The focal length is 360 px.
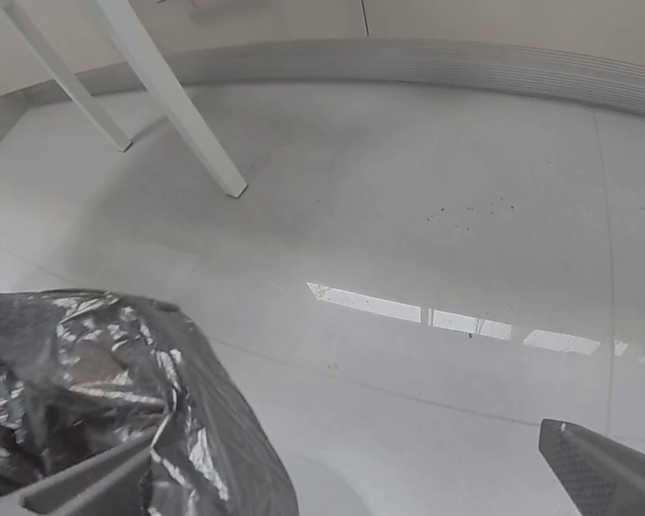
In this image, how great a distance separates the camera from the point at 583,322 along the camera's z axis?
0.297 meters

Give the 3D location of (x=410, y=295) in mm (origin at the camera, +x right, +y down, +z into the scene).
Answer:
(91, 38, 362)

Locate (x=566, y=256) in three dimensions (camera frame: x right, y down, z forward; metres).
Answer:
(0.261, -0.001, 0.333)

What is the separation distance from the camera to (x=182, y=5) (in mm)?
467

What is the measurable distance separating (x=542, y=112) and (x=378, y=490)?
1.717ft

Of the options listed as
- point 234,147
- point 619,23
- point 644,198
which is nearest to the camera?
point 619,23

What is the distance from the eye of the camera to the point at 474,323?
330mm

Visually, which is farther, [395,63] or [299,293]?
[395,63]

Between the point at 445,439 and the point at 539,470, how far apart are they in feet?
0.292

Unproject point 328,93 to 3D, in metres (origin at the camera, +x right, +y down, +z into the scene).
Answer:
(0.007, -0.274, 0.567)

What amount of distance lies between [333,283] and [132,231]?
0.339 metres

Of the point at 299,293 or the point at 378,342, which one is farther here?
the point at 299,293

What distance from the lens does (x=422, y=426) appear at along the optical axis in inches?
11.74

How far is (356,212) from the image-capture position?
1.414 feet

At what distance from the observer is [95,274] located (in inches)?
19.60

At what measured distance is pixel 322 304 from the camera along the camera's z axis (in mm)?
382

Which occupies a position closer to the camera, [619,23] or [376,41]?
[619,23]

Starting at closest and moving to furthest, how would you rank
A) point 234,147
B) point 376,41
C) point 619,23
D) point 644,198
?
1. point 619,23
2. point 644,198
3. point 376,41
4. point 234,147

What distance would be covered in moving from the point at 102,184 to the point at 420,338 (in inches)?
24.05

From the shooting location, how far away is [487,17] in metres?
0.344

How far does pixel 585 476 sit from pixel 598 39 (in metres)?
0.464

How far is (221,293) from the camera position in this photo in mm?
423

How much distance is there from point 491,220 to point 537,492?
0.282 meters
